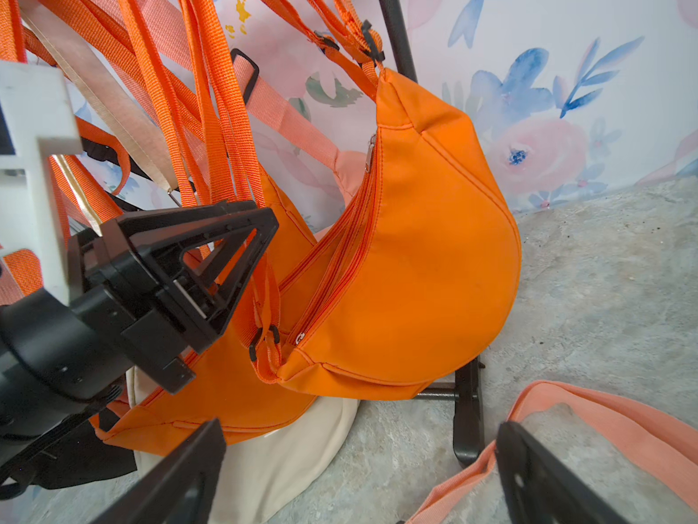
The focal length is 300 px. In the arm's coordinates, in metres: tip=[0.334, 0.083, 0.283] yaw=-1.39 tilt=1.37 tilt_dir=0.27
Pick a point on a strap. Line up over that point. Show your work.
Strap: at (661, 444)
Spot straight below the gripper: below the picture
Gap right in the picture ≈ 0.161 m
Gap up in the picture ≈ 0.065 m
Picture right, in the arm's axes = (cos(yaw), sin(yaw)) = (cos(-1.39), sin(-1.39)) = (0.180, -0.984)
Picture up, in the arm's axes = (-sin(yaw), cos(yaw)) = (0.984, 0.180)
Move = gap right × picture right + gap up × picture up = 0.161 × (0.180, -0.984) + 0.065 × (0.984, 0.180) = (0.093, -0.147) m
Target = tip + move = (0.334, 0.083) + (0.093, -0.147) = (0.427, -0.064) m
Distance to move = √(0.093² + (-0.147)²) = 0.174 m
Already lined up (within 0.02 m)? 0.174 ≥ 0.02, so no
